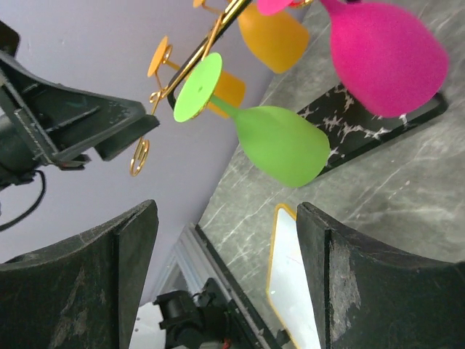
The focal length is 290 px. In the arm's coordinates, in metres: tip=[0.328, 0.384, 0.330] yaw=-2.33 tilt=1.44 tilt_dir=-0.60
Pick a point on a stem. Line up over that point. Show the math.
Stem: pixel (231, 110)
Where the gripper would land: (442, 269)
Offset right in the image ≈ -0.073 m
Offset up in the image ≈ 0.139 m
Image right, in the arm's axes = (cos(yaw), sin(yaw)) = (cos(-2.33), sin(-2.33)) = (-0.688, -0.725)
Image up, in the arm's axes = (-sin(yaw), cos(yaw)) = (0.725, -0.688)
Move = offset right · image right + offset up · image up = -0.073 · (-0.688, -0.725) + 0.139 · (0.725, -0.688) = (0.151, -0.043) m
New position = tip + move = (0.328, 0.384) + (0.151, -0.043) = (0.479, 0.341) m
Distance to move = √(0.151² + (-0.043)²) = 0.157 m
Lined up to begin with (within 0.02 m)? 0.157 ≥ 0.02, so no
